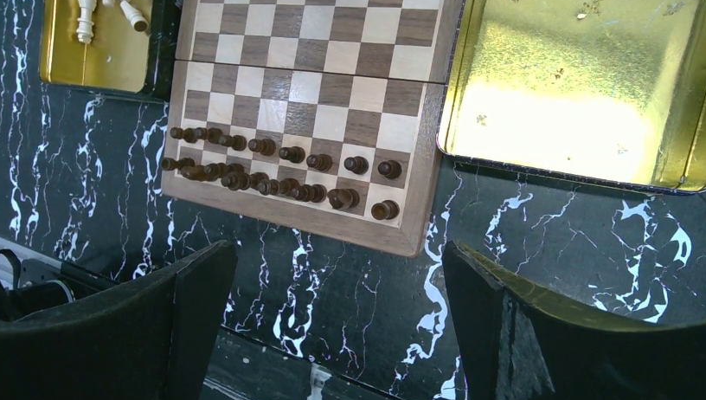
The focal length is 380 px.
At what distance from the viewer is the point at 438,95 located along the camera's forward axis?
300 millimetres

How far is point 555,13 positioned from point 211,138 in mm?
319

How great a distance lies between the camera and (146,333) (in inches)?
3.40

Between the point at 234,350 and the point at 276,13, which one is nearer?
the point at 276,13

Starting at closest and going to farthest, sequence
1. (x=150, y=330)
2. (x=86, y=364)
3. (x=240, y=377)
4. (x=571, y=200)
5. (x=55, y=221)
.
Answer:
(x=86, y=364), (x=150, y=330), (x=571, y=200), (x=240, y=377), (x=55, y=221)

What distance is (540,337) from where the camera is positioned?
0.073 metres

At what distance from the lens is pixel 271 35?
35.5cm

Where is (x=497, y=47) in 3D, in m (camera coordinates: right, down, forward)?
(0.117, -0.123, 0.302)

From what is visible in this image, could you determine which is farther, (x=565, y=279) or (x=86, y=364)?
(x=565, y=279)

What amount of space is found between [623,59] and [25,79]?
2.324 ft

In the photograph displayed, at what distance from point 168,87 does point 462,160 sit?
31.7 centimetres

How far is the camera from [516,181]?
1.001ft

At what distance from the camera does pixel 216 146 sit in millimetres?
380

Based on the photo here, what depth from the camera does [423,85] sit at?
30.4cm

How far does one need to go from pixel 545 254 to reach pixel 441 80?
163 millimetres

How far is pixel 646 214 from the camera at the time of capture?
273mm

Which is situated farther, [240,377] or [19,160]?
[19,160]

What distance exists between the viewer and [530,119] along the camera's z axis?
295mm

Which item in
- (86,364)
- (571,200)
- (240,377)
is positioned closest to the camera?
(86,364)

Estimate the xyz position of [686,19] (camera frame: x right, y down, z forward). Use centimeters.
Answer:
(23.2, -12.5, 25.9)

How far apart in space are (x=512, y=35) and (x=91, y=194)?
518mm

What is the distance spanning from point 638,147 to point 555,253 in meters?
0.097

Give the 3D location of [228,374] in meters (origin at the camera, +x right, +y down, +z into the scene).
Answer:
(-0.139, 0.195, 0.415)
